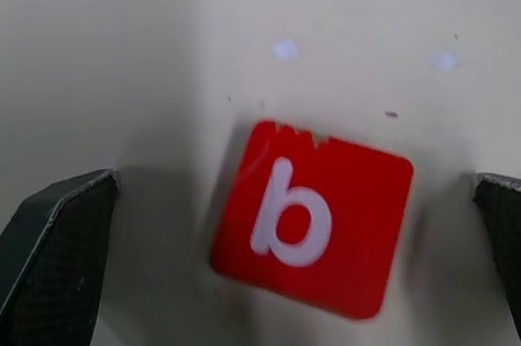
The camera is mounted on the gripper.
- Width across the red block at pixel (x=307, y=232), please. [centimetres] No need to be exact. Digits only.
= 3
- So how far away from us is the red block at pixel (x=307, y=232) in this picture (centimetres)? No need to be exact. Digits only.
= 9
